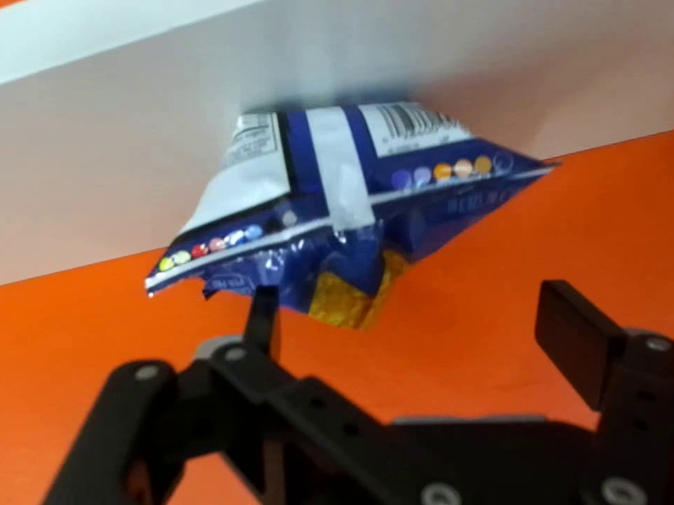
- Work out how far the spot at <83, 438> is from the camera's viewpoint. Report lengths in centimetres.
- 8.9 cm.
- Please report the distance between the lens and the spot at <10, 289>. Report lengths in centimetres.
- That's 31.4 cm.
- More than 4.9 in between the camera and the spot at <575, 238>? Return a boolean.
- True
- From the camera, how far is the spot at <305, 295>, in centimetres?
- Roughly 16.8 cm from the viewpoint.
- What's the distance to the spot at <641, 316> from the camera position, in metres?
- Its depth is about 0.254 m.
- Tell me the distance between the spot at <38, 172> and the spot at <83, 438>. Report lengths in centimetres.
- Approximately 14.5 cm.
